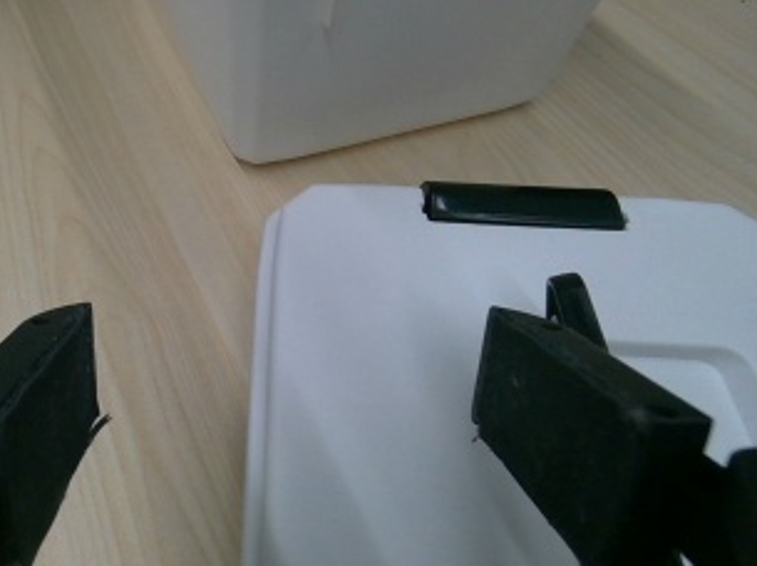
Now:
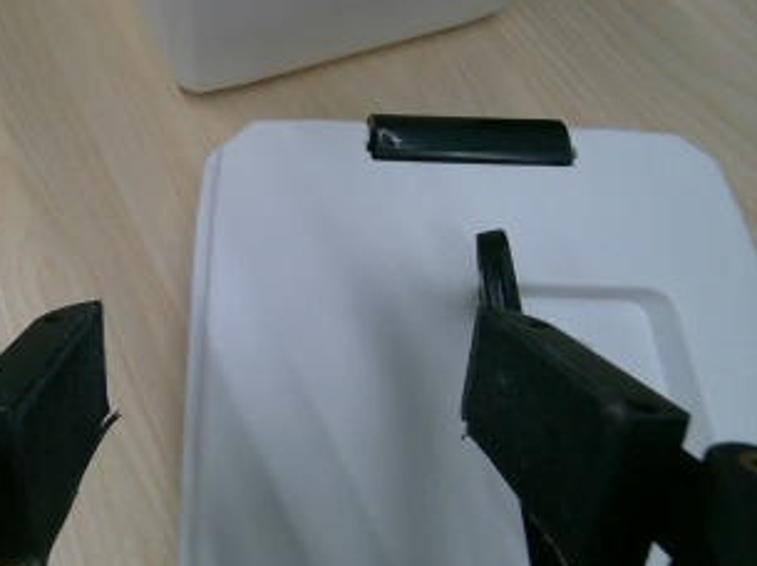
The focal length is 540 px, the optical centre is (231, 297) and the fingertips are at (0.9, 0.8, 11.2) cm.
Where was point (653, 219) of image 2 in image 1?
[715, 281]
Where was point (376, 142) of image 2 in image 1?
[430, 205]
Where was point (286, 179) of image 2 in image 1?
[346, 236]
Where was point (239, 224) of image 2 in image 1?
[302, 275]
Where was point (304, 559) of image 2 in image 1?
out of view
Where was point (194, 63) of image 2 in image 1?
[255, 135]
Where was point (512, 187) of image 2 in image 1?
[568, 248]
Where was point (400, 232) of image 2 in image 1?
[460, 286]
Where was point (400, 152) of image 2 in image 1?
[455, 215]
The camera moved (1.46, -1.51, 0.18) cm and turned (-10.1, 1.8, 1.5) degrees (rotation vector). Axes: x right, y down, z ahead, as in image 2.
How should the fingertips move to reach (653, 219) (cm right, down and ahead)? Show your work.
In image 1: (715, 281)
Lens distortion: small
Without the rotation = (715, 281) rotated by (10.1, -1.8, -1.5) degrees = (694, 173)
Parallax in y = 173 - 219 = -46 px
Pixels from centre = 173 - 297 = -124 px
Depth = (focal length * move down - pixels from centre * move ahead) / parallax = (540 * (-1.51) - (-124) * 0.18) / (-46) = (-815.4 - (-22.32)) / (-46) = -793.08 / (-46) = 17.2 cm
Right of the camera: about 13.6 cm
Down from the camera: about -2.5 cm
Offset = (right, down, depth) - fingertips = (13.6, -2.5, 17.2) - (0.9, 0.8, 11.2) = (12.7, -3.3, 6.0) cm
Between the fingers? no
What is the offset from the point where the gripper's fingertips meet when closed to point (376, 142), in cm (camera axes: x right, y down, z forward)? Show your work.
In image 1: (430, 205)
Lens distortion: small
Without the rotation = (430, 205) rotated by (10.1, -1.8, -1.5) degrees = (416, 99)
Parallax in y = 99 - 142 = -43 px
Pixels from centre = 99 - 297 = -198 px
Depth = (focal length * move down - pixels from centre * move ahead) / parallax = (540 * (-1.51) - (-198) * 0.18) / (-43) = (-815.4 - (-35.64)) / (-43) = -779.76 / (-43) = 18.1 cm
Right of the camera = (x - centre x) * depth / focal length = (376 - 231) * 18.1 / 540 = 4.9 cm
Down from the camera = (y - centre y) * depth / focal length = (142 - 297) * 18.1 / 540 = -5.2 cm
Offset = (right, down, depth) - fingertips = (4.9, -5.2, 18.1) - (0.9, 0.8, 11.2) = (4.0, -6.0, 6.9) cm
Between the fingers? no
